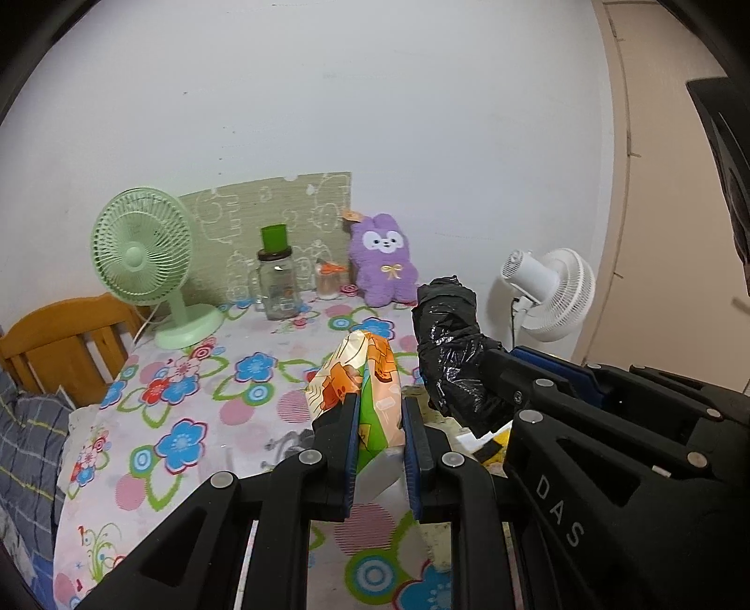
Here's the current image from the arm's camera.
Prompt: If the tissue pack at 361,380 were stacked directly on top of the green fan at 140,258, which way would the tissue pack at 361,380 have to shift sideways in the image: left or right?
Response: left

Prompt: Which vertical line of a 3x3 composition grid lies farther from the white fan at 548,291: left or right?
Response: left

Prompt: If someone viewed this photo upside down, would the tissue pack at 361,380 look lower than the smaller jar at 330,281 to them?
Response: no

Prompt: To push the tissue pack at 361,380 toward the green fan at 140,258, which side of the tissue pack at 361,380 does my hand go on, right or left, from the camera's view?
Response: right

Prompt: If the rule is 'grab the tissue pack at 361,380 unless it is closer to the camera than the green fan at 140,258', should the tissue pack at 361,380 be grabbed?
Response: no

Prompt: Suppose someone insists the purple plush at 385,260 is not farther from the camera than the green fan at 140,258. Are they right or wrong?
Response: wrong

